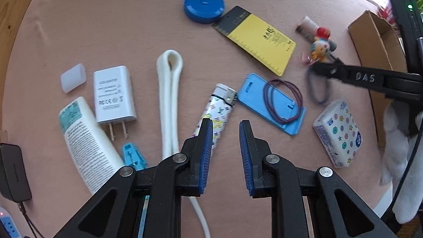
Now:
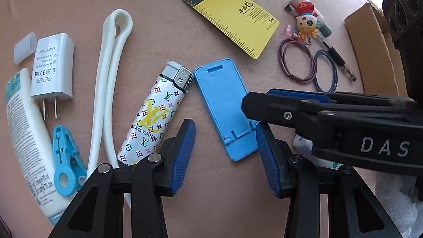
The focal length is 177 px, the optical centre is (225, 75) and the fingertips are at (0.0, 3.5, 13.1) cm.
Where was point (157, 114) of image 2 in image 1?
[214, 125]
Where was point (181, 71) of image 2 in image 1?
[229, 91]
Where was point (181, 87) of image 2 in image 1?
[229, 103]
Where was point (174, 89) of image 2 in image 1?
[225, 105]
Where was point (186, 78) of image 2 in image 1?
[233, 96]
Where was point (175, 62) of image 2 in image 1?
[222, 84]
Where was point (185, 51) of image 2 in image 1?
[226, 74]
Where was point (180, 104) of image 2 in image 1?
[229, 116]
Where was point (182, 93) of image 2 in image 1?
[230, 108]
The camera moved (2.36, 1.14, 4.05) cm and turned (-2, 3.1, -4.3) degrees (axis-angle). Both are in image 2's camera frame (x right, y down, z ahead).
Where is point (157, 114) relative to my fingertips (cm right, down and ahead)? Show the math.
Match in image 1: (214, 125)
Lens distortion: too large to triangulate
Estimated depth ≈ 10.8 cm
Right of the camera ≈ -4.4 cm
Down from the camera ≈ 2.6 cm
Offset = (right, down, depth) - fingertips = (-4.4, 2.6, 10.8) - (0.0, 3.5, 13.1) = (-4.4, -0.9, -2.3) cm
Is that point where the fingertips would close? maybe
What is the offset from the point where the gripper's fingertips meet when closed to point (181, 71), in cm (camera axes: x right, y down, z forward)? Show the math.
Match in image 1: (229, 91)
Lens distortion: small
With the camera's turn undone = (229, 91) rotated by (2, -3.1, 4.3) degrees = (218, 85)
Shift in x = 218 - 181 = 37 px
Pixels from centre = 218 - 225 = -7 px
Depth = (focal length × move right - pixels from centre × move ahead) / shift = (177 × 2.36 - (-7) × 4.05) / 37 = (417.72 - (-28.35)) / 37 = 446.07 / 37 = 12.1 cm
Right of the camera = (x - centre x) × depth / focal length = (181 - 225) × 12.1 / 177 = -3.0 cm
Down from the camera = (y - centre y) × depth / focal length = (71 - 75) × 12.1 / 177 = -0.3 cm
Offset = (right, down, depth) - fingertips = (-3.0, -0.3, 12.1) - (0.0, 3.5, 13.1) = (-3.0, -3.8, -1.0) cm
Is that point where the fingertips would close? no
